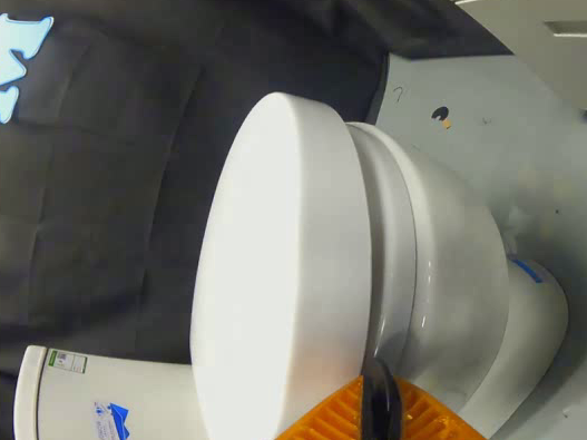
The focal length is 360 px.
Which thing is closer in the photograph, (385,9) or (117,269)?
(385,9)

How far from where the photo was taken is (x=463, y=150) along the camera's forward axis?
60.4cm

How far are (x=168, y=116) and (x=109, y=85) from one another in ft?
0.75

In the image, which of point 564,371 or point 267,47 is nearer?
point 564,371

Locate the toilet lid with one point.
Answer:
[281, 271]

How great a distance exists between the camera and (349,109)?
43.91 inches

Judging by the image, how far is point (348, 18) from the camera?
3.226ft

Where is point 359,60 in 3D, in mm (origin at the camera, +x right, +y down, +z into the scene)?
(187, -603, 1087)

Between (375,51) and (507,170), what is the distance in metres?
0.78

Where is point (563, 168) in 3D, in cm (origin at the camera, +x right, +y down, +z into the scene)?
(37.8, -9.0, 41.4)

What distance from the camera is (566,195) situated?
404mm

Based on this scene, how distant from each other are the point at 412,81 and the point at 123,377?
89.9cm

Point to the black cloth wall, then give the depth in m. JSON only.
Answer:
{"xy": [109, 182], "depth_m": 0.968}

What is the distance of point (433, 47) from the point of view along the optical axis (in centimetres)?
81.1

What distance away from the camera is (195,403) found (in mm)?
433

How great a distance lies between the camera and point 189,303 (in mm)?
1113

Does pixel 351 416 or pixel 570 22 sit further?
pixel 570 22

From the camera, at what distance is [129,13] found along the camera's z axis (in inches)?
33.75

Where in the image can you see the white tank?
[109,439]

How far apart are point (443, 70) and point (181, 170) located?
0.75m

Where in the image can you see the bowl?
[442, 260]
